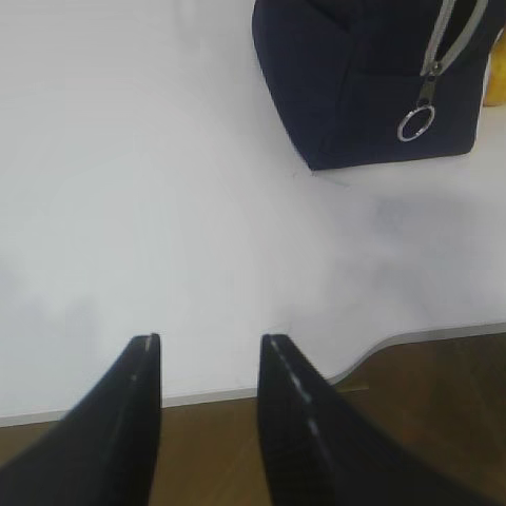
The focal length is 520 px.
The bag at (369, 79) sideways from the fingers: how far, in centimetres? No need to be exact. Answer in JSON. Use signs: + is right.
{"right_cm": 9}
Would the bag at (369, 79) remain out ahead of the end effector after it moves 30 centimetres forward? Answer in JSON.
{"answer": false}
